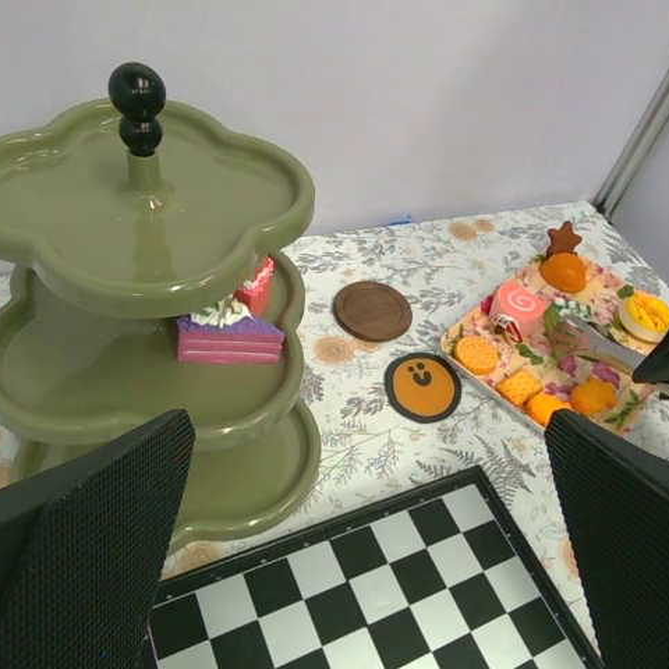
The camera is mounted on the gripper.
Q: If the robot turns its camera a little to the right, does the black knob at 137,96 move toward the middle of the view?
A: No
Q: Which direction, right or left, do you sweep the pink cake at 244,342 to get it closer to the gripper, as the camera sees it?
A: Right
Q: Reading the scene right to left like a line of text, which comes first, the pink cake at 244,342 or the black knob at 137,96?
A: The pink cake
